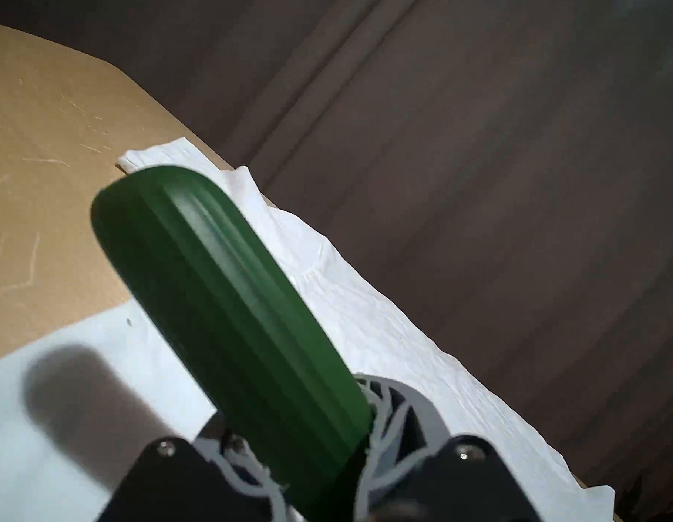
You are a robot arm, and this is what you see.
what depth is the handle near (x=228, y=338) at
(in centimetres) It's 7.6 cm away.
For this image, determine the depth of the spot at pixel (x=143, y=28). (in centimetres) Its depth is about 94.4 cm.
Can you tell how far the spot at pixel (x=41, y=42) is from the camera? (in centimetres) Around 31.0 cm.
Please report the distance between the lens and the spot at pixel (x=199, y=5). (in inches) I'd say 36.5 in.
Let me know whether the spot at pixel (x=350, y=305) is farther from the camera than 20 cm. Yes
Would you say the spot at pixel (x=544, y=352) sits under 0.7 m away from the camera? No
